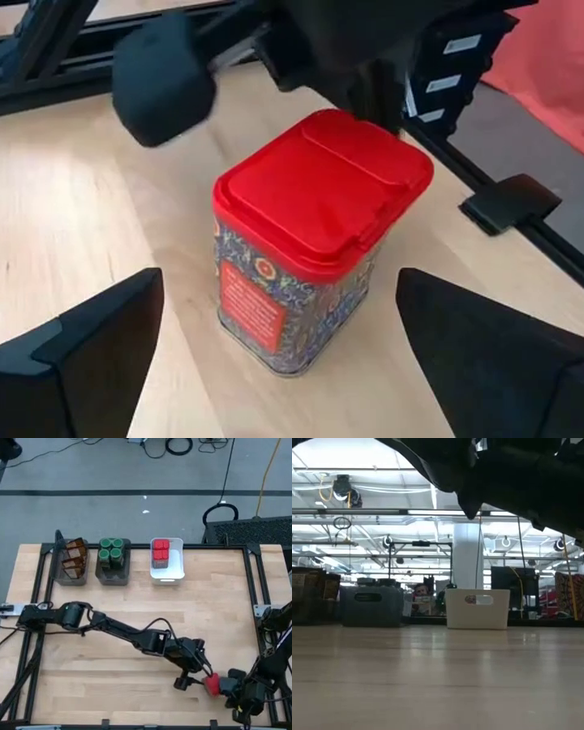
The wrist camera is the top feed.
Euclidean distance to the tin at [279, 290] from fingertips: 0.4 centimetres.
